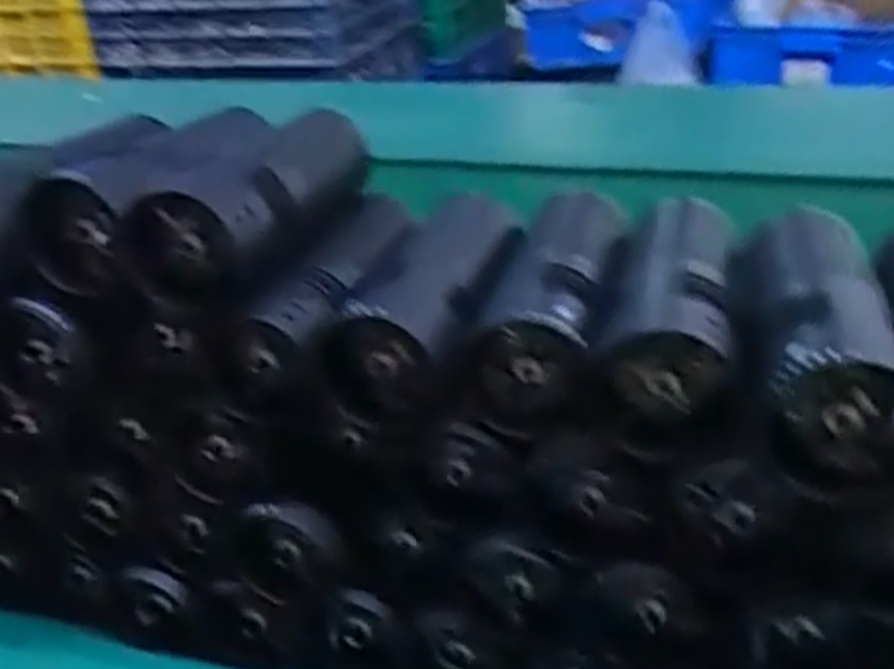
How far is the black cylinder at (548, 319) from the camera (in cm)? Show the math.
Edge pixels: (581, 190), (507, 417)
Real size ≈ 11.3 cm
Size in pixels = √((581 − 507)² + (417 − 190)²) = 239 px
Focal length ≈ 940 px
Distance from the camera = focal length × real size / size in pixels = 940 × 11.3 / 239 = 44.4 cm
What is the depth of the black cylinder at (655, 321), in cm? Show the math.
Edge pixels: (662, 201), (668, 439)
Real size ≈ 10.5 cm
Size in pixels = √((668 − 662)² + (439 − 201)²) = 238 px
Distance from the camera = focal length × real size / size in pixels = 940 × 10.5 / 238 = 41.5 cm
